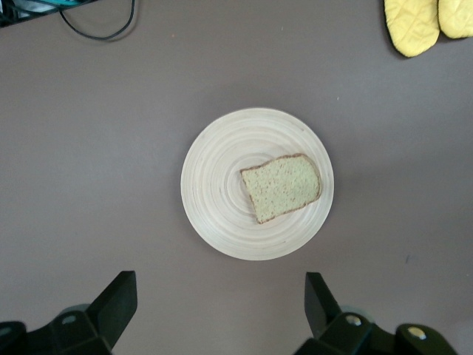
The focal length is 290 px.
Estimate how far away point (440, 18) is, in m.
0.55
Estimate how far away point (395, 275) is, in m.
0.62
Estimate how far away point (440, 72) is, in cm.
58.1
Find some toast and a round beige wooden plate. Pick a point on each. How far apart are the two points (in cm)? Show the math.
Toast: at (282, 187), depth ≈ 57.3 cm
Round beige wooden plate: at (222, 200), depth ≈ 59.8 cm
Gap across the image ≈ 12.4 cm
Depth gap = 59.8 - 57.3 = 2.5 cm
Straight-line distance = √(gap across the image² + depth gap²) = √(12.4² + 2.5²) = 12.6 cm
